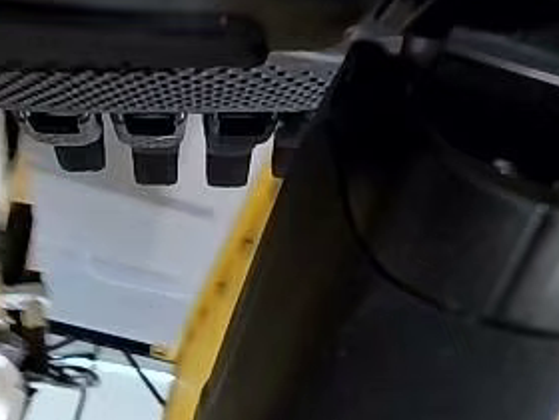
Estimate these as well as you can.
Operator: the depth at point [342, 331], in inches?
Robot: Somewhere near 2.6 inches.
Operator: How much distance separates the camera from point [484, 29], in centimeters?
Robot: 6.2 centimeters or so.
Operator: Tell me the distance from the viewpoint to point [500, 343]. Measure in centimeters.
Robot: Its depth is about 6.5 centimeters.
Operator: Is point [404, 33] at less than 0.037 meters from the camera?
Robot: no
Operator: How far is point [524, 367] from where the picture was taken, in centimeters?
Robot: I'd say 6.7 centimeters.
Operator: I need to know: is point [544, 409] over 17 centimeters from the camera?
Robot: no
